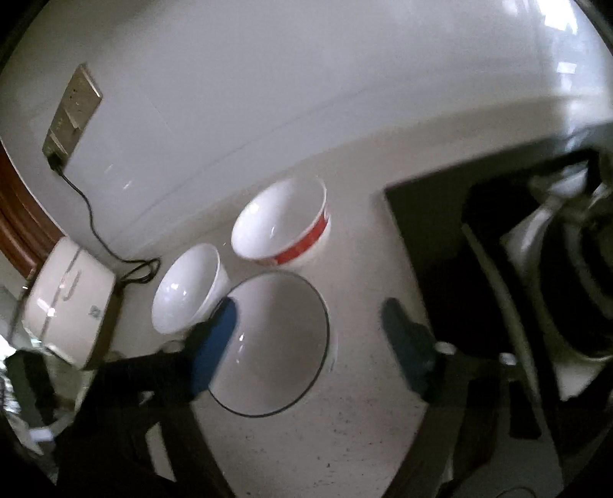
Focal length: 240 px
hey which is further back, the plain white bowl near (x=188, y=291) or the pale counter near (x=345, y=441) the plain white bowl
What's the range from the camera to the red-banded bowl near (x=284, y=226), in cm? 26 centimetres
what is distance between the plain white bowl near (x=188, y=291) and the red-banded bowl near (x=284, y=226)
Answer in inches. 6 inches
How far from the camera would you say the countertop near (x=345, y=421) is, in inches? 5 inches
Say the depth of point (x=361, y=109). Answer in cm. 27 centimetres
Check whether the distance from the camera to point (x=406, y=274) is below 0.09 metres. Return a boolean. false
